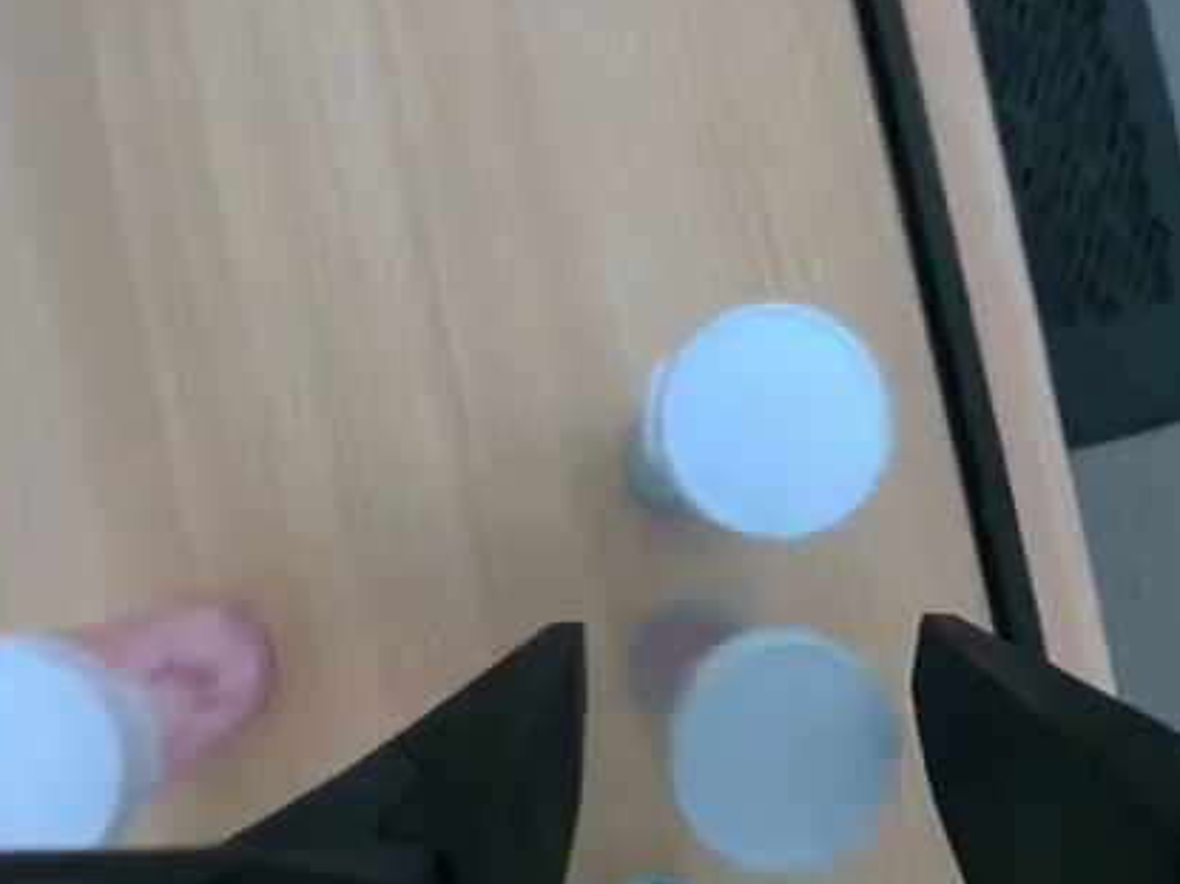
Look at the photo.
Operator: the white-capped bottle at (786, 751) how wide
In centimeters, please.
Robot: 2.6 cm
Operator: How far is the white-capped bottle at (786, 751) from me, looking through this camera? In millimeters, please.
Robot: 99 mm
